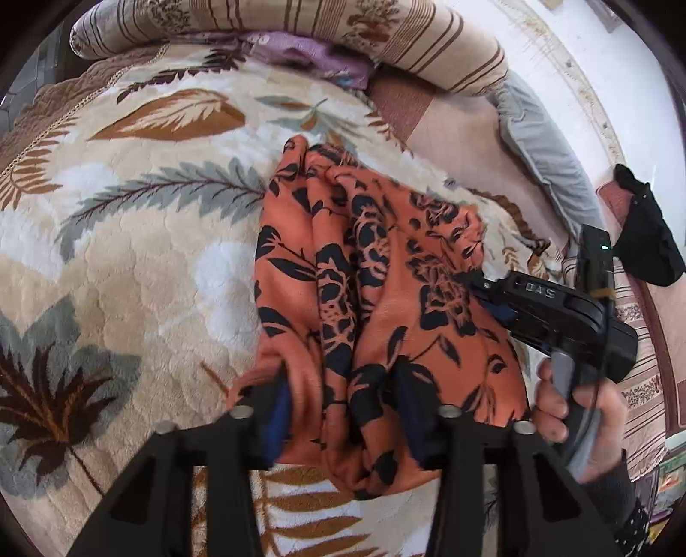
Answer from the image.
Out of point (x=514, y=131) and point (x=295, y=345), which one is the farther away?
Point (x=514, y=131).
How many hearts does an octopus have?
An octopus has three hearts.
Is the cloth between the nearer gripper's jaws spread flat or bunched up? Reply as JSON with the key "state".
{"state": "bunched up"}
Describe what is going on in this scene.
A gripper is handling a piece of patterned fabric on a padded, printed cover, while a person's hand holds another black device at the right. Cushions and other soft furnishings are arranged around the far edge.
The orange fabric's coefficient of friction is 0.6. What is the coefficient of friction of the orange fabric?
0.6
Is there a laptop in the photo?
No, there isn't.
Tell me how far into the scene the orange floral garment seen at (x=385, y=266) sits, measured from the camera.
13.8 centimetres.
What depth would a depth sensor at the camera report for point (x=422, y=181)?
37.3 centimetres.
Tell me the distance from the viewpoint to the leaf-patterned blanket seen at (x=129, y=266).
11.9 centimetres.
